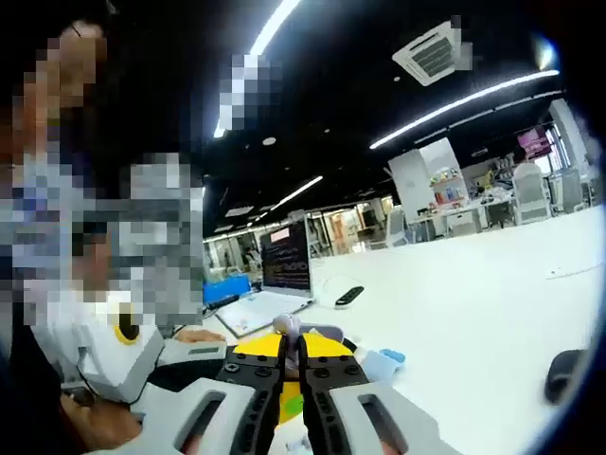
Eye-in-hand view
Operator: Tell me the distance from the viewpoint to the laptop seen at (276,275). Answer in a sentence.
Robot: The scene depth at the laptop seen at (276,275) is 29.4 inches.
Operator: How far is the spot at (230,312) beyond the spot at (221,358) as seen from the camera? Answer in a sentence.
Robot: The spot at (230,312) is farther from the camera than the spot at (221,358) by 20.6 inches.
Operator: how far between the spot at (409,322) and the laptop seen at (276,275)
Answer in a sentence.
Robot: The laptop seen at (276,275) lies at a distance from the spot at (409,322) of about 20.8 inches.
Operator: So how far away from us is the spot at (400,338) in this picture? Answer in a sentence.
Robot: The camera is separated from the spot at (400,338) by 10.3 inches.
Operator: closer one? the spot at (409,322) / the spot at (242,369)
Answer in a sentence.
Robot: In the comparison between the spot at (409,322) and the spot at (242,369), the closer to the camera is the spot at (242,369).
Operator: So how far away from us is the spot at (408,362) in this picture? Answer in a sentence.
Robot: In camera coordinates, the spot at (408,362) has a depth of 7.8 inches.
